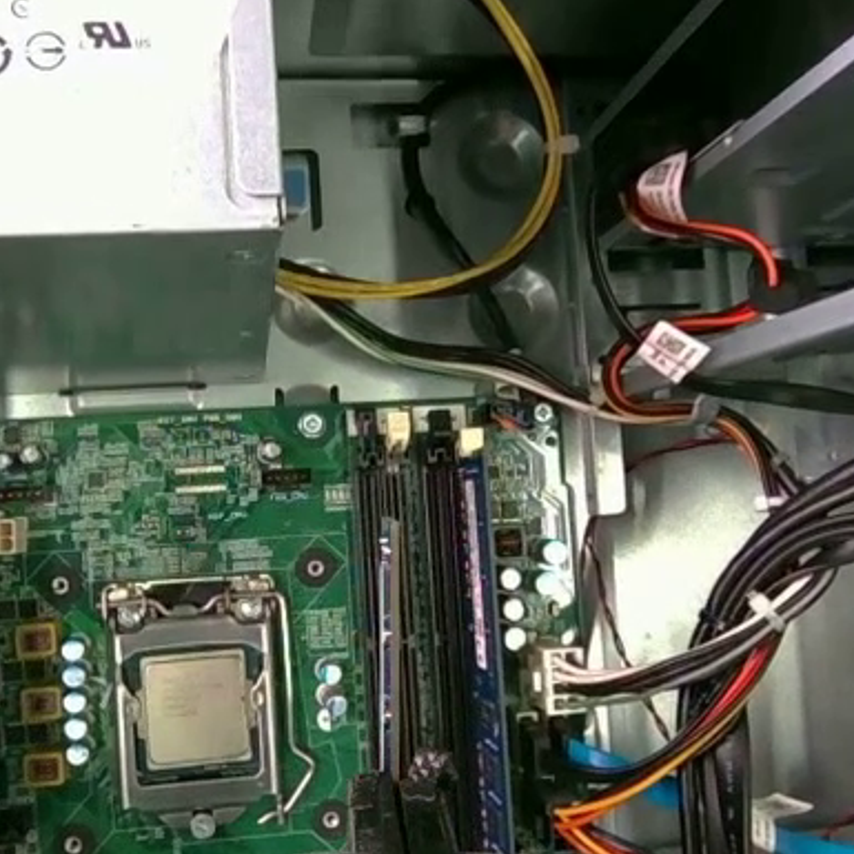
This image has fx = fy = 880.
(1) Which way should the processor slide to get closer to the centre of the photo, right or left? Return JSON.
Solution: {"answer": "right"}
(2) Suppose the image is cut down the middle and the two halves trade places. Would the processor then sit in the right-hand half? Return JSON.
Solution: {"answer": "yes"}
